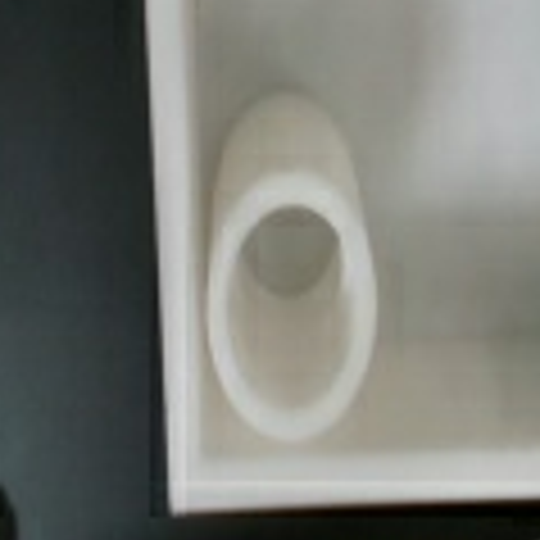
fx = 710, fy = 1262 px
Operator: Is the spot at pixel (179, 206) in excess of 17 centimeters from the lens?
1. Yes
2. No
Robot: 2.
Operator: Of the spot at pixel (251, 197) and the spot at pixel (83, 233), which lies nearer to the camera?
1. the spot at pixel (251, 197)
2. the spot at pixel (83, 233)
Robot: 1.
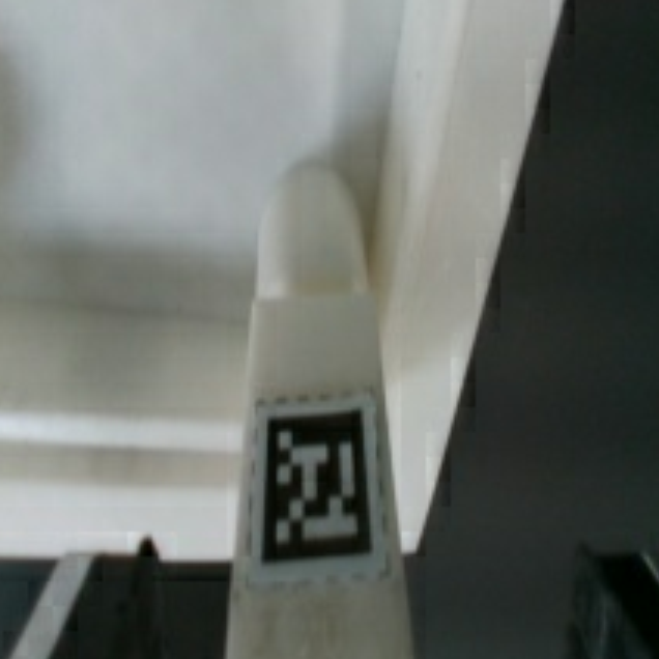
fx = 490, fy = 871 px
Operator: Is the spot at pixel (156, 477) in excess of 30 centimeters from the lens?
1. Yes
2. No
Robot: 2.
Operator: Of the spot at pixel (10, 206) and the spot at pixel (595, 452), which lies nearer to the camera?
1. the spot at pixel (10, 206)
2. the spot at pixel (595, 452)
Robot: 1.
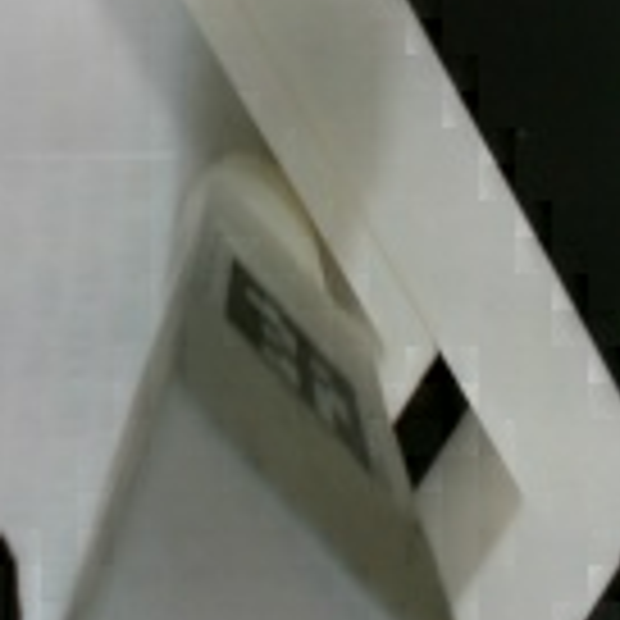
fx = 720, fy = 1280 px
Operator: Is the spot at pixel (567, 15) in excess of 31 centimeters from the lens?
1. Yes
2. No
Robot: 2.
